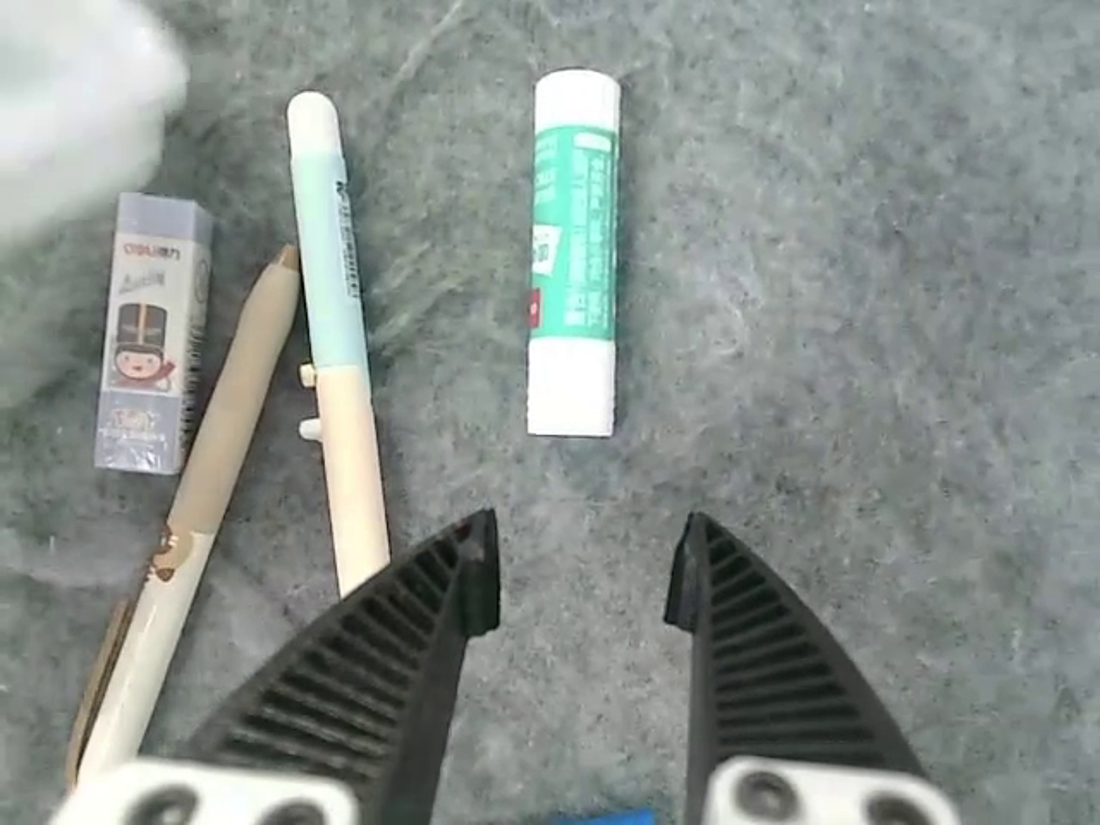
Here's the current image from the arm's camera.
I'd like to know the width of the green-and-white glue stick.
(A) 0.035 metres
(B) 0.020 metres
(B) 0.020 metres
Along whichever side is longest, how long is the green-and-white glue stick?
(A) 0.085 metres
(B) 0.120 metres
(A) 0.085 metres
Camera-to-green-and-white glue stick range?
(A) 0.116 metres
(B) 0.176 metres
(B) 0.176 metres
